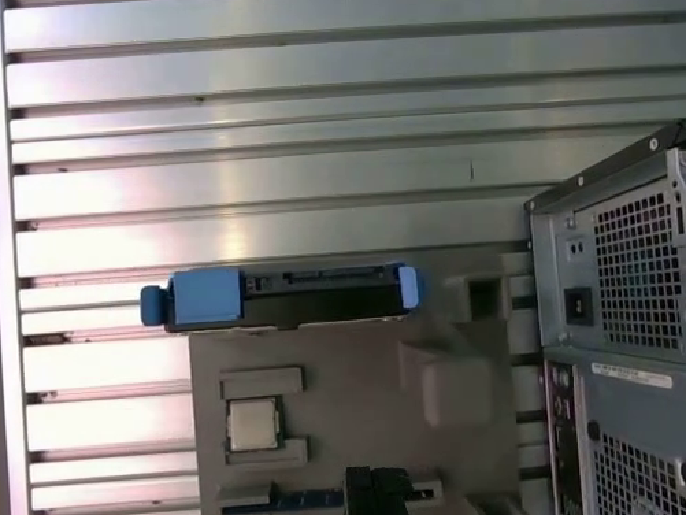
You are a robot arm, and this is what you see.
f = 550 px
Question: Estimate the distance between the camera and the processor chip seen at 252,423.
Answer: 0.351 m

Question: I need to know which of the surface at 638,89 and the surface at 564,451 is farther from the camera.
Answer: the surface at 638,89

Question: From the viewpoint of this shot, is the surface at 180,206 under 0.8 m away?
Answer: yes

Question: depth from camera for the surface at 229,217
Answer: 0.381 m

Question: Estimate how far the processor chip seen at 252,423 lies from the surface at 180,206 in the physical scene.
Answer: 0.158 m

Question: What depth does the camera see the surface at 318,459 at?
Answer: 0.359 m

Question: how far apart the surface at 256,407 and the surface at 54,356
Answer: 0.147 m

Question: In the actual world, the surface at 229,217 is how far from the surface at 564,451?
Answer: 0.271 m

